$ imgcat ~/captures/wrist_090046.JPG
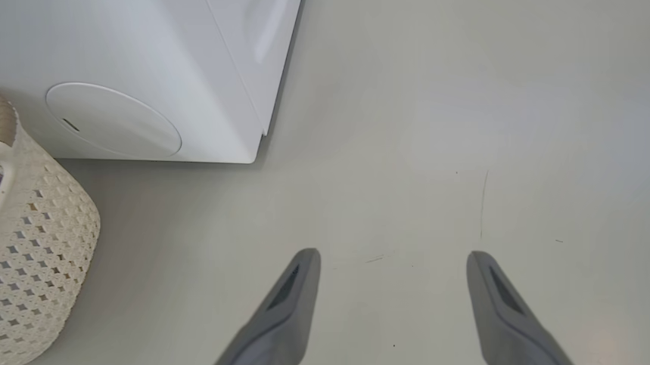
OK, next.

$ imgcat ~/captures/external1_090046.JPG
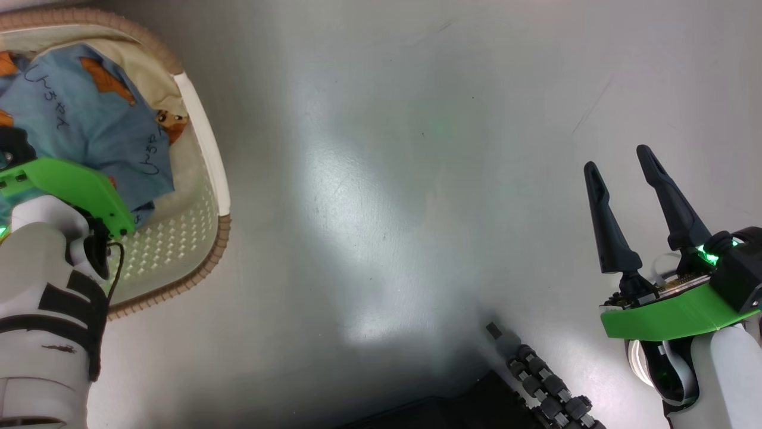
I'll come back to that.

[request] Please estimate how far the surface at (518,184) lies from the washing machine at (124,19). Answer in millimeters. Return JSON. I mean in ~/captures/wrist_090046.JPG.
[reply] {"result_mm": 345}
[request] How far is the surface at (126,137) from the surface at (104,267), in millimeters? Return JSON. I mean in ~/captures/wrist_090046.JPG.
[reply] {"result_mm": 126}
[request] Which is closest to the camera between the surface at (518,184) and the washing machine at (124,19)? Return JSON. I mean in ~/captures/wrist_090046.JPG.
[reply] {"result": "washing machine at (124,19)"}
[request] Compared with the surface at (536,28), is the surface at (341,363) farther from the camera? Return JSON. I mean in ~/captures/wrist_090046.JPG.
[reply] {"result": false}
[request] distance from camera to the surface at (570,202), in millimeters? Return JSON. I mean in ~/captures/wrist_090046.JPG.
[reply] {"result_mm": 326}
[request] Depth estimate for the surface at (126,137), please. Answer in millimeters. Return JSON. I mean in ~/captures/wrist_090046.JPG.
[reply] {"result_mm": 375}
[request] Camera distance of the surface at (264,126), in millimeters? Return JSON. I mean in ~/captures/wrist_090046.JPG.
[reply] {"result_mm": 399}
